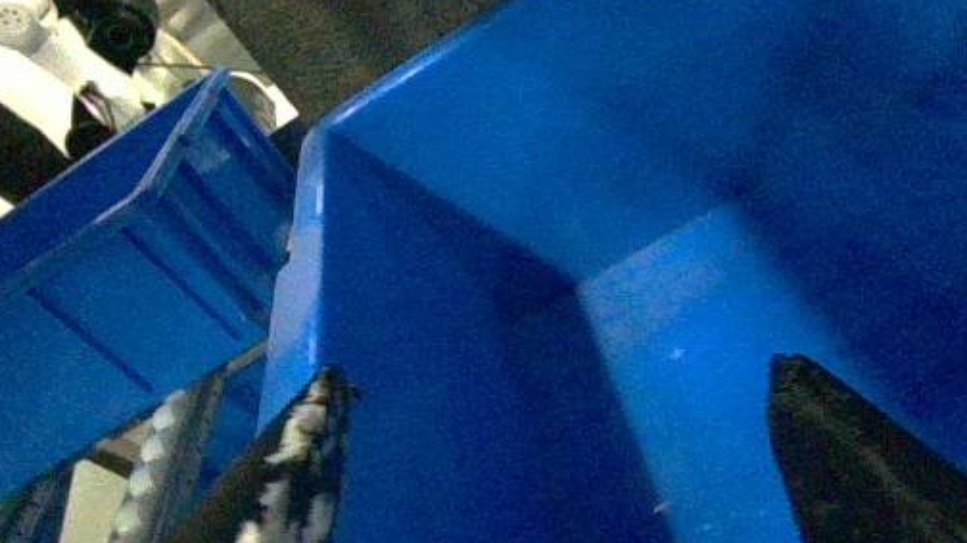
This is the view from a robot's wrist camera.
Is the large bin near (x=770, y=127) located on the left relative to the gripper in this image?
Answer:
no
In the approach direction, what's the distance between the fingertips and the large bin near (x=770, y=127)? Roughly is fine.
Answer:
~30 centimetres
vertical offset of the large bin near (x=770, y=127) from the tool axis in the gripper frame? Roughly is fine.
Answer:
down 10 centimetres
